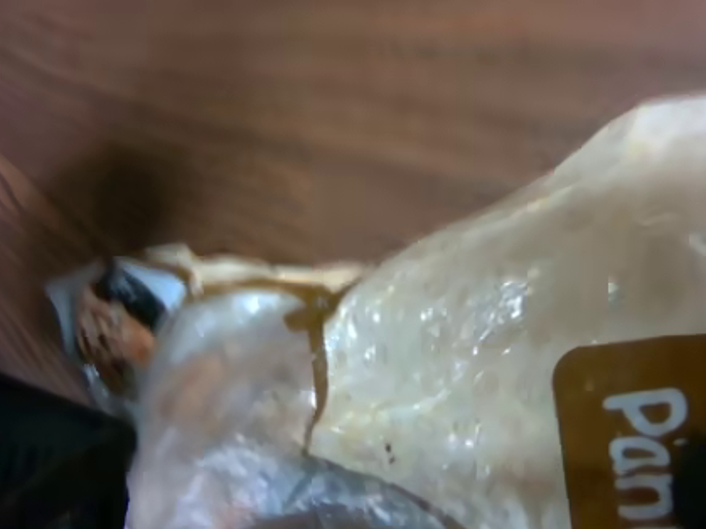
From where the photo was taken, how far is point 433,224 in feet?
0.452

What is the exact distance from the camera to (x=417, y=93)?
0.144 meters

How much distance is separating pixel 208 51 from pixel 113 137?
5.1 cm

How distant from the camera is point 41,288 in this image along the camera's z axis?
22.6 centimetres

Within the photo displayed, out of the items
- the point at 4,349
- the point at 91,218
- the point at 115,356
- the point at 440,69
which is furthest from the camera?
the point at 4,349

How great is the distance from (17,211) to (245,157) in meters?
0.123

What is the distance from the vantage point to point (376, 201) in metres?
0.147

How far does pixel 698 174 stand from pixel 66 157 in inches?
8.63

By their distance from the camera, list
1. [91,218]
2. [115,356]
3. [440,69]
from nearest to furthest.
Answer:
[440,69] → [115,356] → [91,218]

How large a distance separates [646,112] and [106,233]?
181mm

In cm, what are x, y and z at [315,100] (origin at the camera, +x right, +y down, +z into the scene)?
(-1.0, -4.8, 16.2)

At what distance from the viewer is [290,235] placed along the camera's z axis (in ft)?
0.532

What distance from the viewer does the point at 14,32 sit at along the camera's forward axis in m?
0.255

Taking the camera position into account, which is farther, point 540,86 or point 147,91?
point 147,91

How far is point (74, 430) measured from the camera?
166mm

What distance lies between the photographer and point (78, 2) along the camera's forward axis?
231 mm

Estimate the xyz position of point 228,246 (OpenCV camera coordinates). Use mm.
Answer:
(-38, -6, 175)

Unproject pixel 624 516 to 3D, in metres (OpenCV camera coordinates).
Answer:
(0.053, 0.049, 0.101)

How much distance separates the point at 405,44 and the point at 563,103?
48 mm

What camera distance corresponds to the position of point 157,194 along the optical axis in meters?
0.195

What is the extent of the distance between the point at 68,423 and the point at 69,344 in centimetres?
5.2

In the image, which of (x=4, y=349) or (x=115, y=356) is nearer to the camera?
(x=115, y=356)
